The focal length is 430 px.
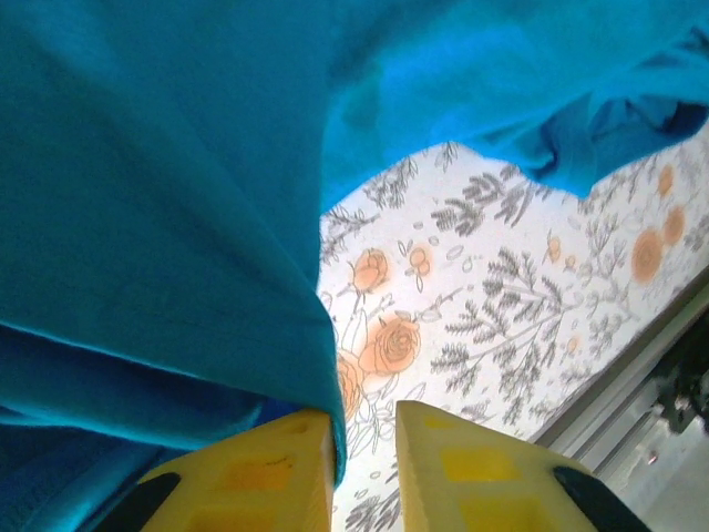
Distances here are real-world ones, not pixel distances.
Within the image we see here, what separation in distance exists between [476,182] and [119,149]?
159 millimetres

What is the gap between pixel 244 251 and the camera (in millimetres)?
108

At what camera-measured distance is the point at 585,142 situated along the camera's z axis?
8.96 inches

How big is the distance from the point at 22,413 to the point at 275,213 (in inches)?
3.00

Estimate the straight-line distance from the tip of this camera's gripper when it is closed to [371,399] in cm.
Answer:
10.7

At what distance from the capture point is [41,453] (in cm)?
11.9

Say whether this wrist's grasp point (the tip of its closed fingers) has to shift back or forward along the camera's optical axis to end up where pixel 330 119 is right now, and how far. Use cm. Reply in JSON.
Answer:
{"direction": "forward", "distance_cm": 4.3}

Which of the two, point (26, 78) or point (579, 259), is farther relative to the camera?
point (579, 259)

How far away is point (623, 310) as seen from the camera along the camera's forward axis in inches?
11.73

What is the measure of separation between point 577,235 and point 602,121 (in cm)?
6.7

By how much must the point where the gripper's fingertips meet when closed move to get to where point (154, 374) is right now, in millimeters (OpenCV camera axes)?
(-54, -7, 17)

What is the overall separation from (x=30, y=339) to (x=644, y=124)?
0.321 m

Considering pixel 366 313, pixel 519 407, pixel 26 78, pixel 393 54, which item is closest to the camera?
pixel 26 78

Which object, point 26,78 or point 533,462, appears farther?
point 26,78

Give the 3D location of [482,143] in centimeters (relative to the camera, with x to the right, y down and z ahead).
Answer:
(5.6, -5.5, 19.4)

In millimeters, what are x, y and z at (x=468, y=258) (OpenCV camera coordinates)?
(55, -4, 216)

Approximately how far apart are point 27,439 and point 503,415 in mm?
220

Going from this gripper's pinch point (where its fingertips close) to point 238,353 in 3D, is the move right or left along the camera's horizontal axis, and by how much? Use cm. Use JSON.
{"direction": "left", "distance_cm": 3.0}

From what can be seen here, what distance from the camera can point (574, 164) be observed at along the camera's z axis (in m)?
0.221

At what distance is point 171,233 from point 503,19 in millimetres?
135

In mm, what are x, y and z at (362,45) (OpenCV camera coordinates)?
(1, -68, 131)

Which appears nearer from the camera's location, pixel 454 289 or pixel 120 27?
pixel 120 27

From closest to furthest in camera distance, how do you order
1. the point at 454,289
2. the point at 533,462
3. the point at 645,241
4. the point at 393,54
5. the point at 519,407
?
the point at 533,462, the point at 393,54, the point at 454,289, the point at 519,407, the point at 645,241

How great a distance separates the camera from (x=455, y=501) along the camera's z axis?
57 mm

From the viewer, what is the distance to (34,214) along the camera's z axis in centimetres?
9.9

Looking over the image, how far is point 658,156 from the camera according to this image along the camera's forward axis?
0.966 feet

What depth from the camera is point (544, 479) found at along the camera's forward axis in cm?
6.1
